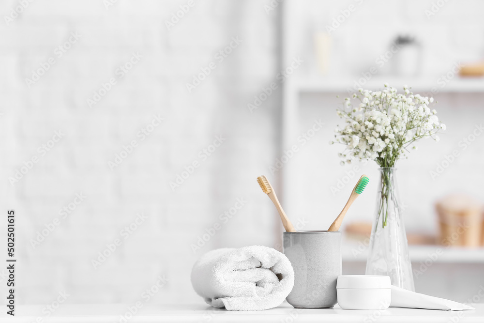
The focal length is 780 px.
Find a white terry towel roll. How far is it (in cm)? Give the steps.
Location: (243, 277)
Edge pixels: (191, 278), (293, 277)
Size in the image = √((293 − 191)² + (278 − 277)²) = 102 px
True size ≈ 14.0 cm
Distance = focal length × true size ÷ size in the image = 780 × 14.0 ÷ 102 = 107.1 cm
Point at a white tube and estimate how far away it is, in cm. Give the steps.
Location: (423, 300)
Edge pixels: (392, 296), (474, 308)
Size in the image = √((474 − 392)² + (308 − 296)²) = 83 px
True size ≈ 11.6 cm
Distance = focal length × true size ÷ size in the image = 780 × 11.6 ÷ 83 = 109.0 cm
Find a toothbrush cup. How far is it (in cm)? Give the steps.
Location: (313, 267)
Edge pixels: (312, 231), (314, 307)
Size in the image = √((314 − 312)² + (307 − 231)²) = 76 px
True size ≈ 10.8 cm
Distance = focal length × true size ÷ size in the image = 780 × 10.8 ÷ 76 = 110.8 cm
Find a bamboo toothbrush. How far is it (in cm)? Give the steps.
Location: (276, 202)
Edge pixels: (260, 176), (292, 231)
Size in the image = √((292 − 260)² + (231 − 176)²) = 64 px
True size ≈ 9.4 cm
Distance = focal length × true size ÷ size in the image = 780 × 9.4 ÷ 64 = 114.6 cm
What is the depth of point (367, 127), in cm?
116.8
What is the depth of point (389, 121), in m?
1.15
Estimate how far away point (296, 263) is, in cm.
110.8
